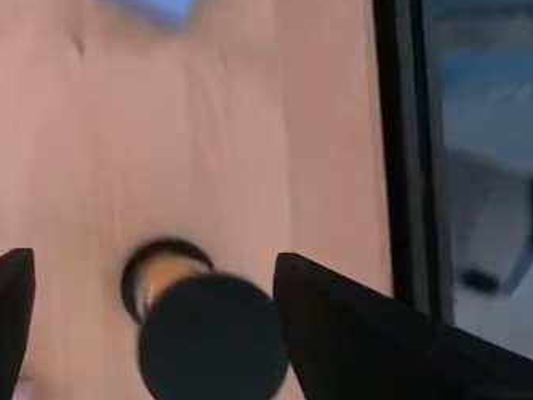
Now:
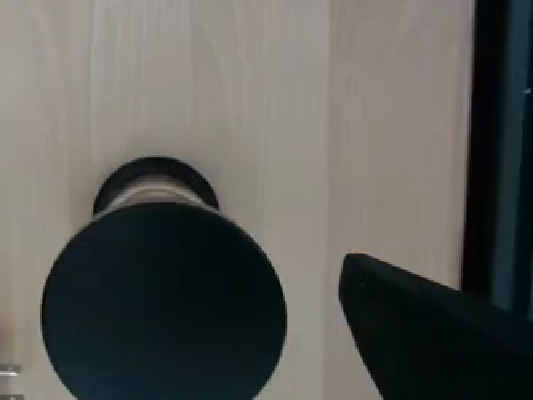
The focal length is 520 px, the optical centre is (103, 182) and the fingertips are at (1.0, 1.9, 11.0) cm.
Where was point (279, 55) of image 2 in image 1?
[252, 155]
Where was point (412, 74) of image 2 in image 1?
[343, 164]
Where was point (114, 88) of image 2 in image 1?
[132, 186]
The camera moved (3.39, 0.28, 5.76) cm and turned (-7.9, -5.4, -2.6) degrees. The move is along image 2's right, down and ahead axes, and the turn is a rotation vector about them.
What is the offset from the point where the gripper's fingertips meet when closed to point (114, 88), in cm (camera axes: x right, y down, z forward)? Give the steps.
Match in image 1: (132, 186)
Lens distortion: small
Corrected for the turn = (132, 186) rotated by (7.9, 5.4, 2.6) degrees = (184, 116)
Shift in x = 184 - 114 = 70 px
Pixels from centre = 184 - 103 = 81 px
Depth = (focal length * move right - pixels from centre * move ahead) / shift = (520 * 3.39 - 81 * 5.76) / 70 = (1762.8 - 466.56) / 70 = 1296.24 / 70 = 18.5 cm
Right of the camera = (x - centre x) * depth / focal length = (114 - 103) * 18.5 / 520 = 0.4 cm
Down from the camera = (y - centre y) * depth / focal length = (88 - 182) * 18.5 / 520 = -3.3 cm
Offset = (right, down, depth) - fingertips = (0.4, -3.3, 18.5) - (1.0, 1.9, 11.0) = (-0.6, -5.2, 7.5) cm
Between the fingers? no
